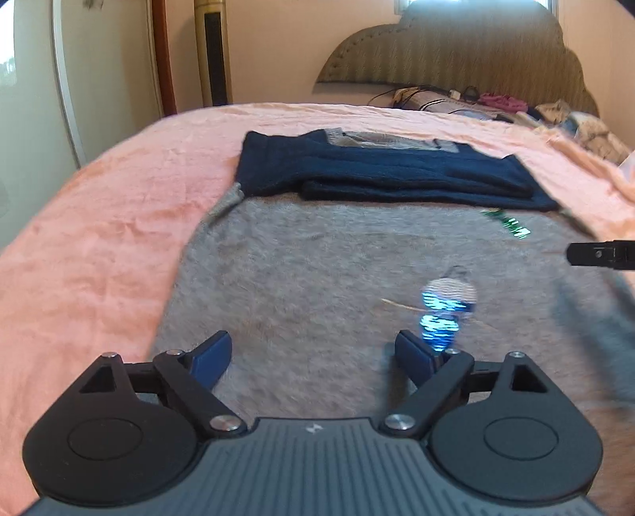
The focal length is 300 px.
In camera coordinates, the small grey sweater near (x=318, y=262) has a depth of 201 mm.
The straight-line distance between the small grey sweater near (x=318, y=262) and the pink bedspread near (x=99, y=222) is 234 mm.
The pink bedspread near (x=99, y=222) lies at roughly 249 mm from the camera.
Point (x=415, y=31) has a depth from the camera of 1027 mm.
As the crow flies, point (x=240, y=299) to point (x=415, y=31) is 1505 mm.
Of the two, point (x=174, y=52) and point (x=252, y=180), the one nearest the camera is point (x=252, y=180).
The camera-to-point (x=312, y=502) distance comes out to 39 mm.
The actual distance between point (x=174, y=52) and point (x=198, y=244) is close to 1438 mm.
